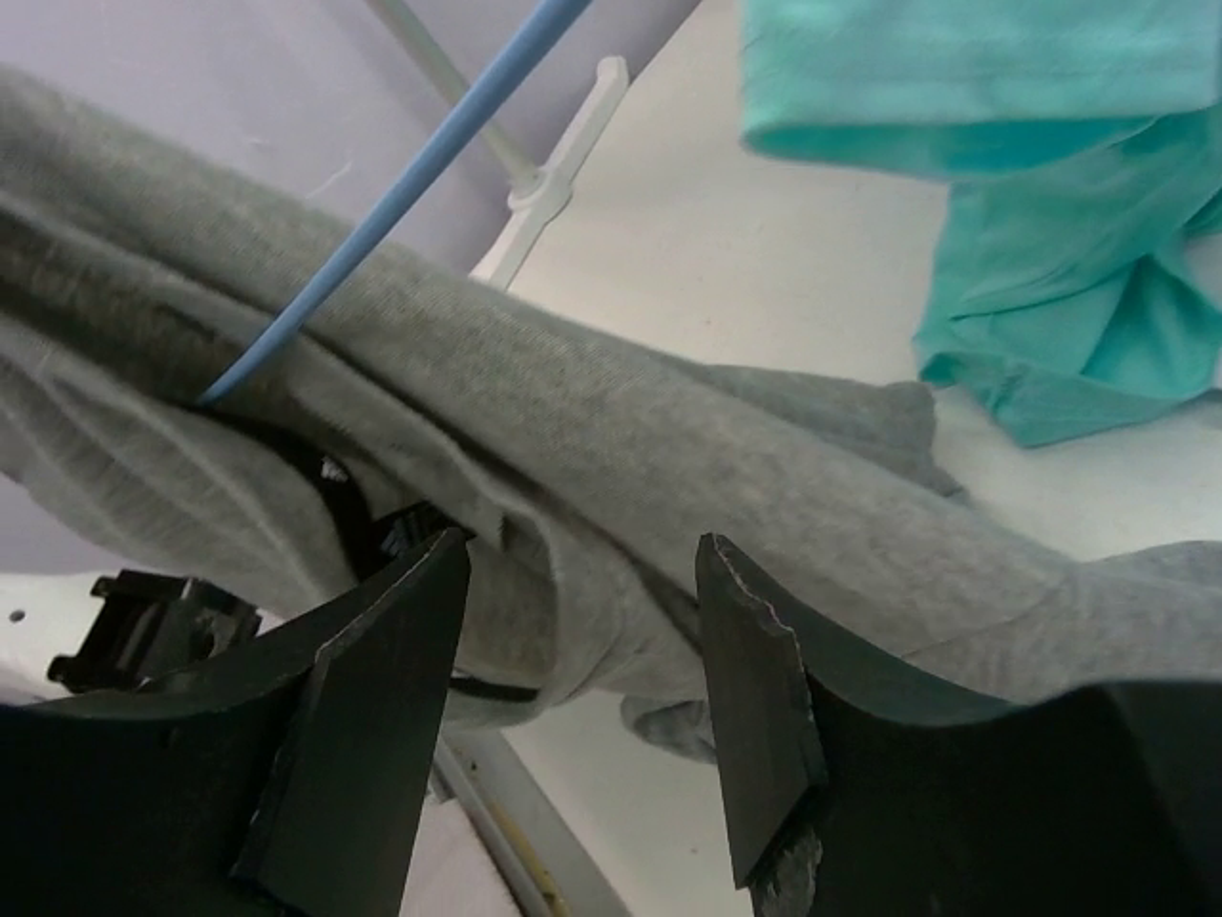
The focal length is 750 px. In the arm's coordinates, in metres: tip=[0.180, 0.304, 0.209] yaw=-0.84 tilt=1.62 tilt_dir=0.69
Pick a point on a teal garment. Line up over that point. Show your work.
Teal garment: at (1066, 115)
Where the gripper would land: (895, 815)
Error right in the image ≈ 0.119 m
Error up in the image ≈ 0.082 m
Image right, in the arm's axes = (cos(yaw), sin(yaw)) = (cos(-0.84), sin(-0.84)) = (0.667, -0.745)
Image up, in the arm's axes = (-sin(yaw), cos(yaw)) = (0.745, 0.667)
Move = error right * image right + error up * image up = 0.119 * (0.667, -0.745) + 0.082 * (0.745, 0.667) = (0.140, -0.034) m
Goal = tip + move = (0.180, 0.304) + (0.140, -0.034) = (0.320, 0.270) m
Distance to move = sqrt(0.140^2 + (-0.034)^2) = 0.144 m
Lined up to begin with (within 0.02 m)? 0.144 >= 0.02, so no
